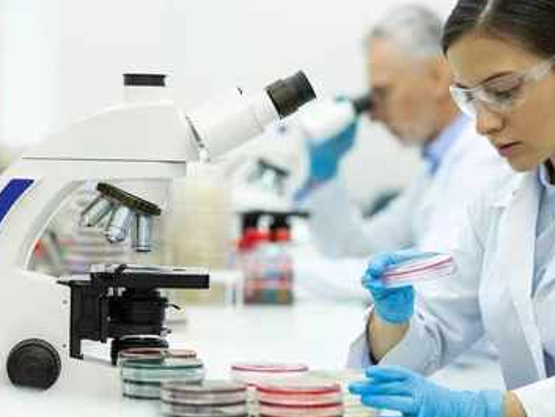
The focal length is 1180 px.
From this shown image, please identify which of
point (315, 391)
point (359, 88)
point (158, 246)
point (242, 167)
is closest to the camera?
point (315, 391)

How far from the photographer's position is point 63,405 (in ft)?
2.86

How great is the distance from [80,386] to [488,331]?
0.73m

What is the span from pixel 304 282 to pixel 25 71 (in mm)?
1453

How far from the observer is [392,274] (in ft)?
5.98

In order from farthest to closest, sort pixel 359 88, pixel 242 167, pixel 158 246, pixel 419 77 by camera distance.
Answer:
pixel 359 88, pixel 242 167, pixel 419 77, pixel 158 246

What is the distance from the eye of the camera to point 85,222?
1665mm

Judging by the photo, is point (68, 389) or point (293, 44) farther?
point (293, 44)

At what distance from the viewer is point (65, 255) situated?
2.87 meters

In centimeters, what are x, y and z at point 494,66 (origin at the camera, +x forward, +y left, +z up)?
(182, -33, 22)

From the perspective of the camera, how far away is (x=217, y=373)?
202 centimetres

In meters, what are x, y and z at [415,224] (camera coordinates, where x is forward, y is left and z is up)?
(3.88, -0.46, -0.05)

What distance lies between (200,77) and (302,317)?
118 inches

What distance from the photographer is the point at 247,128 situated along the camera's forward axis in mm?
1643

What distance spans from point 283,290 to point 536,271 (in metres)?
1.49

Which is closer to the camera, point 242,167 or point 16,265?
point 16,265

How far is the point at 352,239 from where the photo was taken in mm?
4041

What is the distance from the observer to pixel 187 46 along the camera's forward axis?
5927 mm

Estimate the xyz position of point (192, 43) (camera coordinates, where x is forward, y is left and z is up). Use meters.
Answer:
(5.95, 0.42, 0.83)

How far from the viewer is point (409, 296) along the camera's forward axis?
1.94 m

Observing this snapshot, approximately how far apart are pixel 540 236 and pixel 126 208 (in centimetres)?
74

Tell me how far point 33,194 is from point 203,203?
144cm

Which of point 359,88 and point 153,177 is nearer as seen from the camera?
point 153,177
